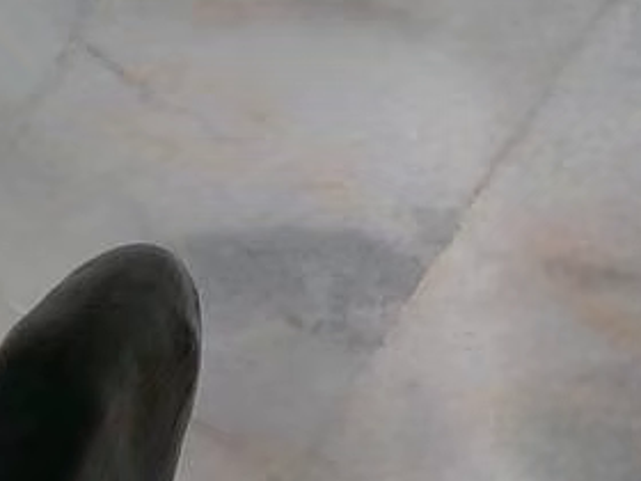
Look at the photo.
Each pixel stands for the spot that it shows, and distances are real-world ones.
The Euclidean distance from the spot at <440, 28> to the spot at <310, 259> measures 7.6 inches.
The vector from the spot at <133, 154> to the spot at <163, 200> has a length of 1.6 inches.
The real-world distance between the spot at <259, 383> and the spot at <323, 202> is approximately 5.4 inches.
